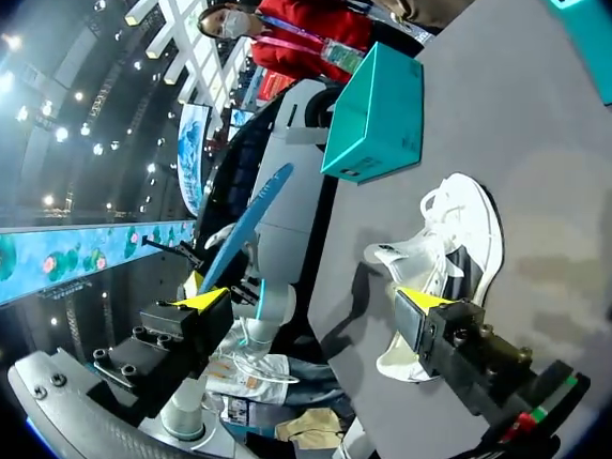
### Work out how far the spot at pixel [260, 399] is from the camera's viewpoint. In cm, please.
121.6

### In this picture, how far from the camera is the spot at pixel [329, 346]? In cm, please.
70.5

### Which has more distance from the camera: the spot at pixel [448, 250] or the spot at pixel [204, 211]?
spot at pixel [204, 211]

### Compute the depth of the spot at pixel [357, 29] in camera coordinates. In cm, please.
61.4

